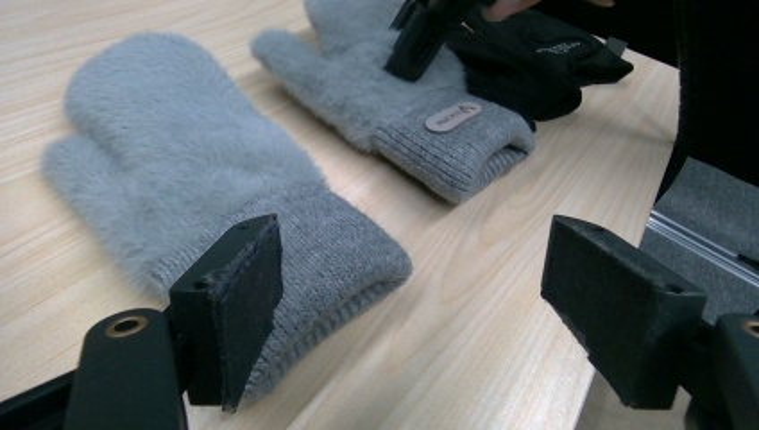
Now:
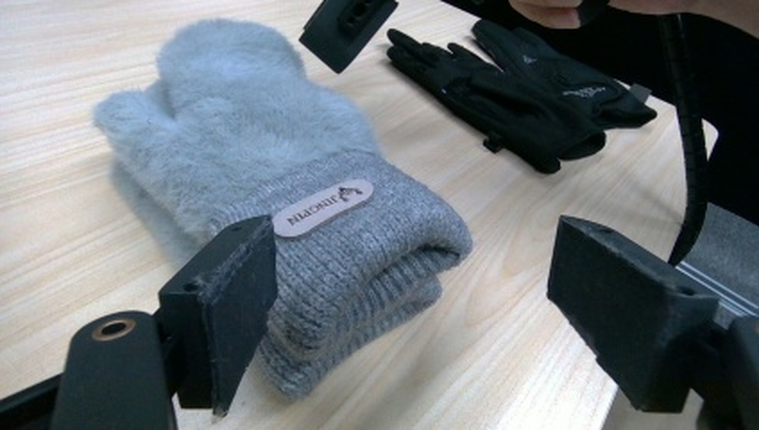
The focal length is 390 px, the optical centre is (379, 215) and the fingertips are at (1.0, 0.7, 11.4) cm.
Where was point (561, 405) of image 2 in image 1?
[543, 378]
